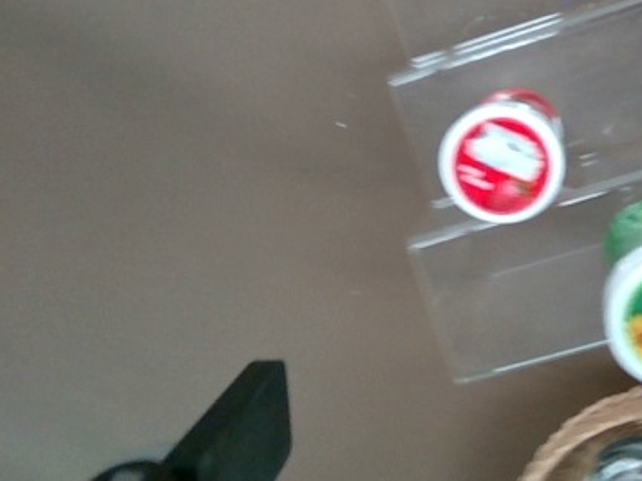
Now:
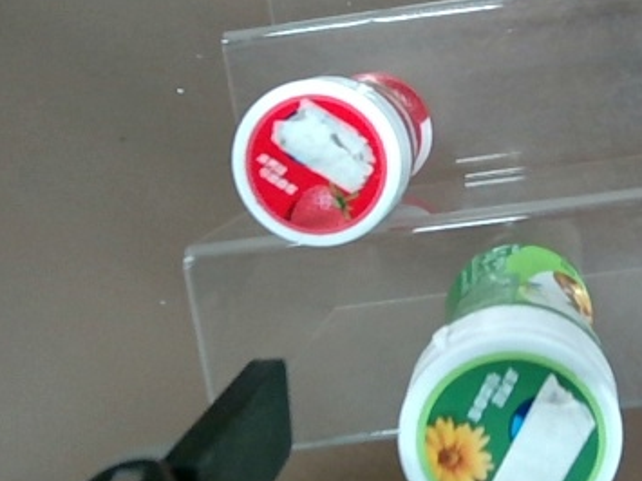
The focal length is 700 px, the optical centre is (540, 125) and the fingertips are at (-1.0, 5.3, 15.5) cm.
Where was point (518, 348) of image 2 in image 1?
out of view
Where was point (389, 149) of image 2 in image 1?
[551, 146]
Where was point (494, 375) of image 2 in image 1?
out of view
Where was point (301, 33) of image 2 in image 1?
[449, 69]
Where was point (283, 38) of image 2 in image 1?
[436, 75]
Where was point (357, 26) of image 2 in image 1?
[490, 56]
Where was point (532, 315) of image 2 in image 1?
out of view
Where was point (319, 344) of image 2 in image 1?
[511, 294]
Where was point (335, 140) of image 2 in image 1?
[512, 146]
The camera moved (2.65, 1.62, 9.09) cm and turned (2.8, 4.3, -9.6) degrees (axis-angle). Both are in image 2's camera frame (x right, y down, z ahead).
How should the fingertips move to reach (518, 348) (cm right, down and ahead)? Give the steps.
Match in image 1: out of view, so can't triangulate
Depth by eye ≈ 16.5 cm
Right of the camera = (x - centre x) * depth / focal length = (518 - 540) * 16.5 / 700 = -0.5 cm
Down from the camera = (y - centre y) * depth / focal length = (348 - 125) * 16.5 / 700 = 5.3 cm
From the fingertips = (right, down, depth) - fingertips = (-0.5, 5.3, 16.5) - (-1.0, 5.3, 15.5) = (0.5, 0.0, 1.0) cm
Would the fingertips close on that exact spot? maybe
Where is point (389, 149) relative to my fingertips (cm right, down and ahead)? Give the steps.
Match in image 1: (551, 146)
Lens distortion: small
Corrected for the turn = (551, 146) rotated by (-2.8, -4.3, 9.6) degrees = (492, 177)
Disparity in x = 492 - 389 = 103 px
Pixels from centre = 492 - 540 = -48 px
Depth = (focal length * move right - pixels from centre * move ahead) / disparity = (700 * 2.65 - (-48) * 9.09) / 103 = (1855 - (-436.32)) / 103 = 2291.32 / 103 = 22.2 cm
Right of the camera = (x - centre x) * depth / focal length = (389 - 540) * 22.2 / 700 = -4.8 cm
Down from the camera = (y - centre y) * depth / focal length = (149 - 125) * 22.2 / 700 = 0.8 cm
From the fingertips = (right, down, depth) - fingertips = (-4.8, 0.8, 22.2) - (-1.0, 5.3, 15.5) = (-3.8, -4.5, 6.7) cm
Would the fingertips close on that exact spot? no
